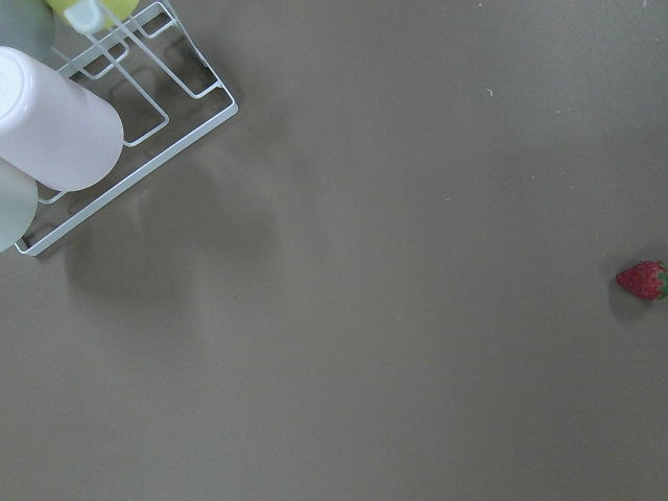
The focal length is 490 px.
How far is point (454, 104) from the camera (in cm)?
42.9
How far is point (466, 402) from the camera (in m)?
0.385
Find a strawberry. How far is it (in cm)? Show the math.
Position in the image: (645, 281)
Edges: (641, 261), (641, 297)
Apparent size = 297 − 261 = 36 px
True size ≈ 2.8 cm
Distance = focal length × true size / apparent size = 490 × 2.8 / 36 = 38.1 cm
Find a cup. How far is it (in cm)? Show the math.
Position in the image: (61, 133)
Edges: (19, 169), (71, 82)
Apparent size = √((71 − 19)² + (169 − 82)²) = 101 px
True size ≈ 6.5 cm
Distance = focal length × true size / apparent size = 490 × 6.5 / 101 = 31.5 cm
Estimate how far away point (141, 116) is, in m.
0.445
